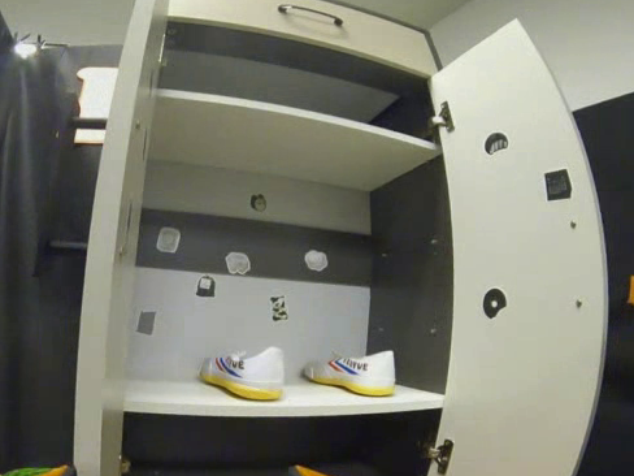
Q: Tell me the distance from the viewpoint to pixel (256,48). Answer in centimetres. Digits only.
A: 66
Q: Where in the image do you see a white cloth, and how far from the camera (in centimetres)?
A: Not in this picture
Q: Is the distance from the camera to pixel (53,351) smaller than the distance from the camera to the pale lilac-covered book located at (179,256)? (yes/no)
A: Not in this picture
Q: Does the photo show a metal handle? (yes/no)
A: Yes
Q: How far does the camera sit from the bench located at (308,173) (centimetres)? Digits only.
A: Bench not found
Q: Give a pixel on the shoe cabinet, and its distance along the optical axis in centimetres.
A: (282,135), 66 centimetres
